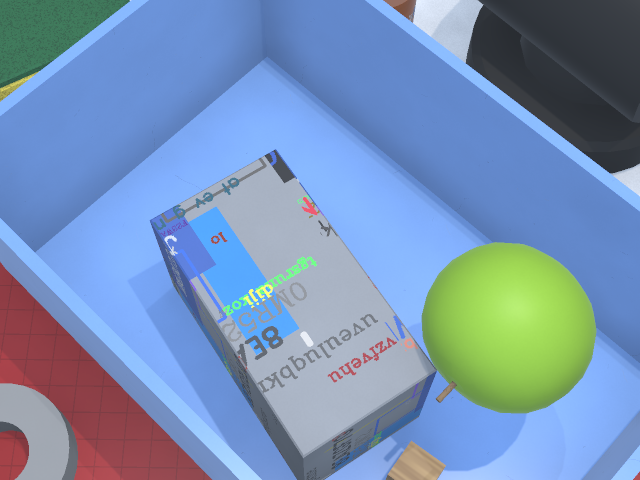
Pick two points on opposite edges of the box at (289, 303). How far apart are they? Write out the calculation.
Physical size ≈ 14.9 cm
Edge pixels: (213, 184), (378, 443)
Apparent size = √((378 − 213)² + (443 − 184)²) = 307 px
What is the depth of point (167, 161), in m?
0.55
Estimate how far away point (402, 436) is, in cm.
48.7
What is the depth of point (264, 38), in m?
0.56
